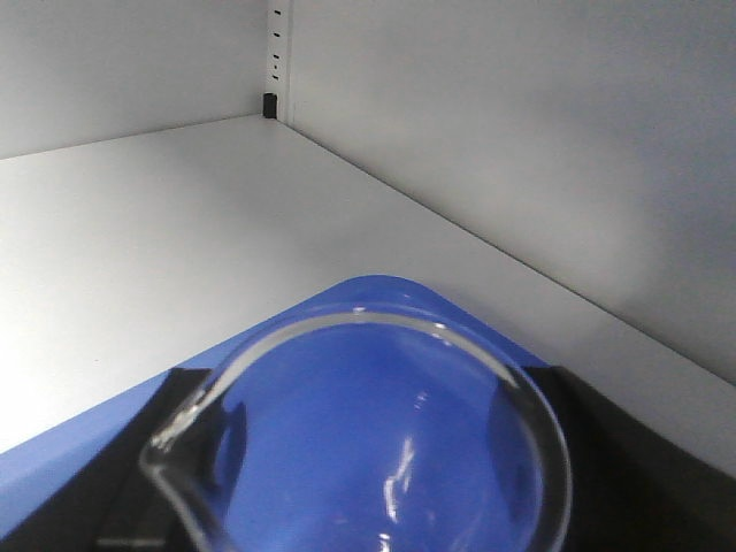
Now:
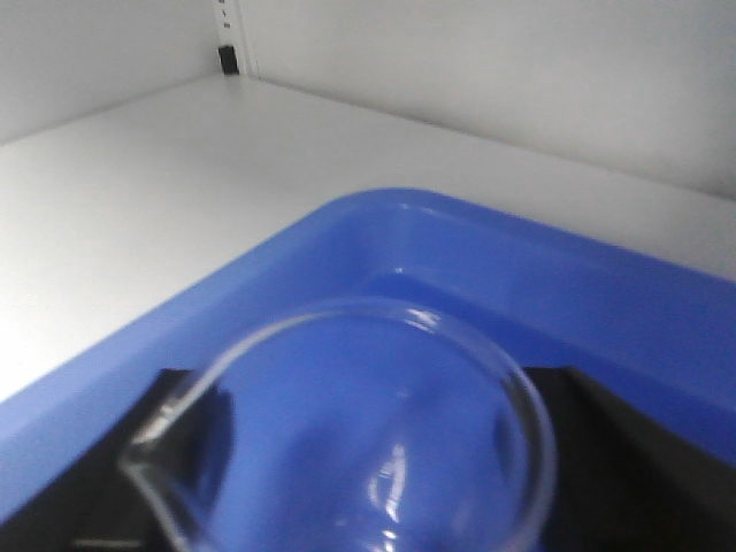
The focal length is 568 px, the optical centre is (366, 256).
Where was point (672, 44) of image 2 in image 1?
[630, 207]
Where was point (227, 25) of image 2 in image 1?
[275, 77]
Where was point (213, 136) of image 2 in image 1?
[249, 179]
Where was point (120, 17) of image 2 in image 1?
[188, 56]
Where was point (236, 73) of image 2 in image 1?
[274, 118]
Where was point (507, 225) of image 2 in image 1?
[478, 330]
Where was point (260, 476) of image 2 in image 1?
[265, 486]
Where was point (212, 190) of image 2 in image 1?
[245, 233]
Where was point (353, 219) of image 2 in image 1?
[363, 298]
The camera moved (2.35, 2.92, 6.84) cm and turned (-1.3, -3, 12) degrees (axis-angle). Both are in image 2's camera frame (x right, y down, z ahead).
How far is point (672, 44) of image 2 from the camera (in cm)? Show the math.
Same point in image 1: (630, 207)
Lens distortion: small
Without the rotation = (630, 207) rotated by (1.3, 3, -12) degrees = (650, 134)
Disparity in y = 134 − 44 = 90 px
Pixels from centre = 134 − 256 = -122 px
Depth = (focal length × move down − pixels from centre × move ahead) ÷ disparity = (568 × 2.92 − (-122) × 6.84) ÷ 90 = (1658.56 − (-834.48)) ÷ 90 = 2493.04 ÷ 90 = 27.7 cm
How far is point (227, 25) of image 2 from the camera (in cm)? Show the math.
Same point in image 1: (275, 77)
Lens distortion: small
Without the rotation = (275, 77) rotated by (1.3, 3, -12) degrees = (268, 84)
Disparity in y = 84 − 25 = 59 px
Pixels from centre = 84 − 256 = -172 px
Depth = (focal length × move down − pixels from centre × move ahead) ÷ disparity = (568 × 2.92 − (-172) × 6.84) ÷ 59 = (1658.56 − (-1176.48)) ÷ 59 = 2835.04 ÷ 59 = 48.1 cm
